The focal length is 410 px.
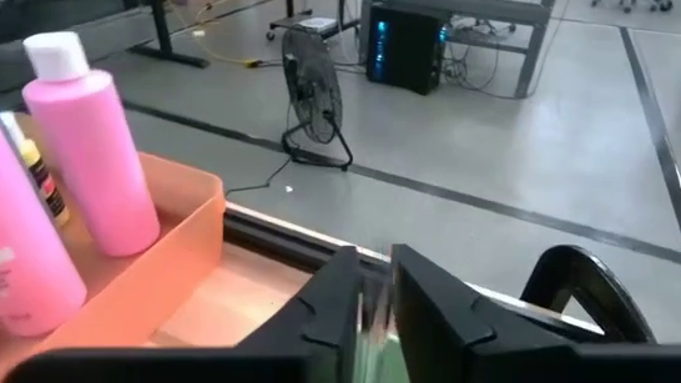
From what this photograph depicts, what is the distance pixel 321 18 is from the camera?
359.8 cm

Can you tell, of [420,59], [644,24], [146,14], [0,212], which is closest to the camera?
[0,212]

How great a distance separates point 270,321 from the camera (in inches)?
2.55

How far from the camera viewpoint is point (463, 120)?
2373mm

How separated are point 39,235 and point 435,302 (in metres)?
0.25

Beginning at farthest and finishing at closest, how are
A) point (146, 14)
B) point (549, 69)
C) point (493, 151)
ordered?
1. point (146, 14)
2. point (549, 69)
3. point (493, 151)

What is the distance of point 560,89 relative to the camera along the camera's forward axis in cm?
279.3

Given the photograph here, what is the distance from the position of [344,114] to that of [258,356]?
2401 mm

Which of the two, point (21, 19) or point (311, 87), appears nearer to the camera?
point (311, 87)

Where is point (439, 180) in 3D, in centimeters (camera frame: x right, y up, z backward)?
(46.4, 5.3, -188.8)

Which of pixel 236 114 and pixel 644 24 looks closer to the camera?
pixel 236 114

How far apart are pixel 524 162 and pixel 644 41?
9.431 feet

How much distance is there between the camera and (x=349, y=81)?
2.79 m

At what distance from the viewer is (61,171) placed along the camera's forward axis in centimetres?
27.1

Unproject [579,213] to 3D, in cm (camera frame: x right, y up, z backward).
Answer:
(101.9, -9.6, -171.1)

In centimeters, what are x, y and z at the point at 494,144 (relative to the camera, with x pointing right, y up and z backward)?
(83.0, 25.6, -216.9)

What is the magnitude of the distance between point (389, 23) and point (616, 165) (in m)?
1.53

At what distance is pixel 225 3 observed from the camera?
435.2cm

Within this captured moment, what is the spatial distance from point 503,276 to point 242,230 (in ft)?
4.28

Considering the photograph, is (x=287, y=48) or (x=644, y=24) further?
(x=644, y=24)

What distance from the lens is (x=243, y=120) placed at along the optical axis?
2293 millimetres

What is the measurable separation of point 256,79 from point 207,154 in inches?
37.92

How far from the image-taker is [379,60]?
8.884 feet
